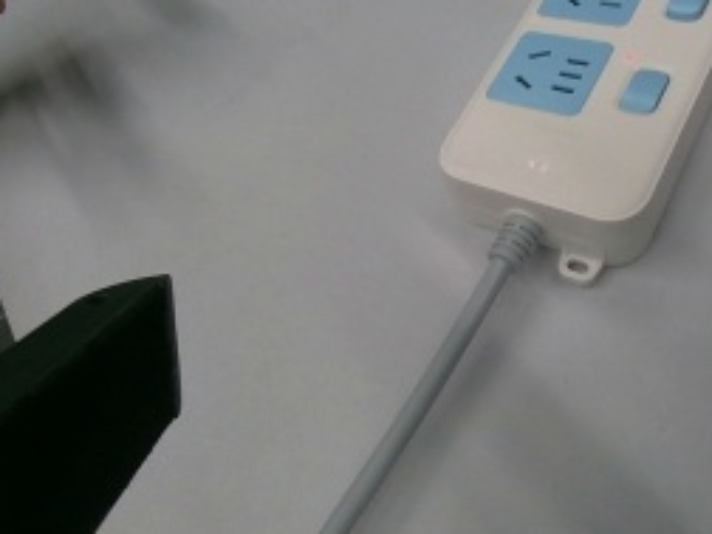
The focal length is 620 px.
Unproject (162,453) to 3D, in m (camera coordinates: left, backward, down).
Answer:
(0.067, -0.222, 0.065)

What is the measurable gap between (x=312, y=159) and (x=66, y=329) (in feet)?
0.65

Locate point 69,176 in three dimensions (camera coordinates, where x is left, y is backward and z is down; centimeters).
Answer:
(14.7, -32.9, -4.7)

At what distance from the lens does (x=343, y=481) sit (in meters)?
0.19

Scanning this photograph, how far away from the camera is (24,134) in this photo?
0.37 m

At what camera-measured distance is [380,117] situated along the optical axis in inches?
10.37

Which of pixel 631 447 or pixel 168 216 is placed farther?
pixel 168 216

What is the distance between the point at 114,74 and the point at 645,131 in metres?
0.30

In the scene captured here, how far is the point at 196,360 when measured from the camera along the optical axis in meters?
0.24

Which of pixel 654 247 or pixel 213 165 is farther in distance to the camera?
pixel 213 165

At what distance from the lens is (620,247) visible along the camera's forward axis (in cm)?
17.9

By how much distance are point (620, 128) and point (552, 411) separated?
0.289 feet

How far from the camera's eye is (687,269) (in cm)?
18.1

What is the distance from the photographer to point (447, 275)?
0.21m

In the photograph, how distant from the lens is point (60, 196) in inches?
12.73

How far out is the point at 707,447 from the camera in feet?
0.51

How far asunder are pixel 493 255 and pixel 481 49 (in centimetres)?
11.7

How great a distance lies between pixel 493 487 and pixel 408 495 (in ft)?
0.08

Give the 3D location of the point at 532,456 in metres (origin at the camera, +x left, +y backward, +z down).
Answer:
(-0.051, -0.173, 0.054)

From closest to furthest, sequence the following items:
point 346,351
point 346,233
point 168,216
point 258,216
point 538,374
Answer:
point 538,374 → point 346,351 → point 346,233 → point 258,216 → point 168,216

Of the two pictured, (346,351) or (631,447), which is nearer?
(631,447)

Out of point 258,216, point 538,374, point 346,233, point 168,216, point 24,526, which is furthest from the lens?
point 168,216

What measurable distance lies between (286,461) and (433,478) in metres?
0.05
